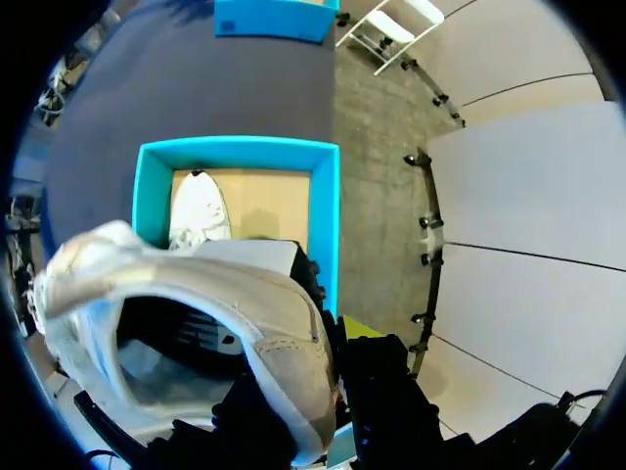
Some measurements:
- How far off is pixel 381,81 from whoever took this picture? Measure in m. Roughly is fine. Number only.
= 1.3
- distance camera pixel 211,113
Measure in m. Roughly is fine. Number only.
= 0.3
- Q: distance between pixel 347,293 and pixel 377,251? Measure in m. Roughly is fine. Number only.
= 0.4
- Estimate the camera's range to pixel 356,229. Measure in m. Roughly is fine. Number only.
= 1.3
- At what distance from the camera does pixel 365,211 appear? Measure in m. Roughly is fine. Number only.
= 1.3
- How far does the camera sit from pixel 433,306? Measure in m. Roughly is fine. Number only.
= 1.6
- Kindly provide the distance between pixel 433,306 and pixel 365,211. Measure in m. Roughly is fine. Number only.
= 1.1
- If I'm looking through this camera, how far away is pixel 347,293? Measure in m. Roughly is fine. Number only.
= 1.3
